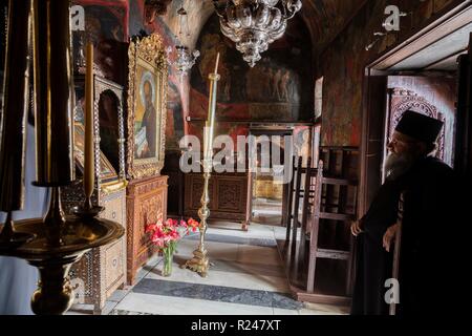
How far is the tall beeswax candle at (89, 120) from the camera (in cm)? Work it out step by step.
Opposite edges: (89, 41), (89, 198)
Real span ≈ 28.2 cm
Span in the image = 198 - 41 = 157 px
Focal length ≈ 270 px
Depth = focal length * real span / span in the image = 270 * 28.2 / 157 = 48.5 cm
